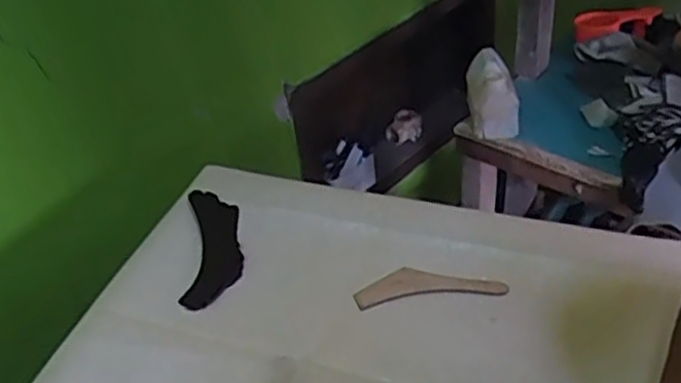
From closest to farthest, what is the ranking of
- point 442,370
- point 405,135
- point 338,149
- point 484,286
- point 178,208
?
point 442,370, point 484,286, point 178,208, point 338,149, point 405,135

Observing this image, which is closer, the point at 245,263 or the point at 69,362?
the point at 69,362

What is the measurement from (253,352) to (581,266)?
1.130 feet

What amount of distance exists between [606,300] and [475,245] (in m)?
0.140

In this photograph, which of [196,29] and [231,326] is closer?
[231,326]

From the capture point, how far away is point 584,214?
1.398 metres

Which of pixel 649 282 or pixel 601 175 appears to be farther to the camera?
pixel 601 175

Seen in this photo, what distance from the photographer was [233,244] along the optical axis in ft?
2.639

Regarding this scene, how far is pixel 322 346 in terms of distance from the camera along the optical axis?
0.697 meters

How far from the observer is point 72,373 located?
2.238ft

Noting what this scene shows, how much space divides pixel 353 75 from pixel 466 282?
0.812m

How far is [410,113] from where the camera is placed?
1.715 meters

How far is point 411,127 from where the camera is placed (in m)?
1.730

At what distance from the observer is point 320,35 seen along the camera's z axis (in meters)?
1.342

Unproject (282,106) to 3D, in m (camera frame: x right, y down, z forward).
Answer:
(-0.108, -0.157, 1.319)

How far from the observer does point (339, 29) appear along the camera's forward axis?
1.363 meters

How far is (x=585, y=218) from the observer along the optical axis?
1.422 metres

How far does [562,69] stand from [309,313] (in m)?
0.738

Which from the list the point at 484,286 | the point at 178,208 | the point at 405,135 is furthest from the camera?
the point at 405,135

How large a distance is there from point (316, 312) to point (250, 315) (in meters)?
0.068

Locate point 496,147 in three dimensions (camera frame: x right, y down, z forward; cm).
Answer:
(23.7, -6.7, 108.5)

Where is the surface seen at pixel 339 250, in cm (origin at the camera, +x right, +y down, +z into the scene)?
(-0.1, 6.4, 77.6)

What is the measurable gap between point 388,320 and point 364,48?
0.844m
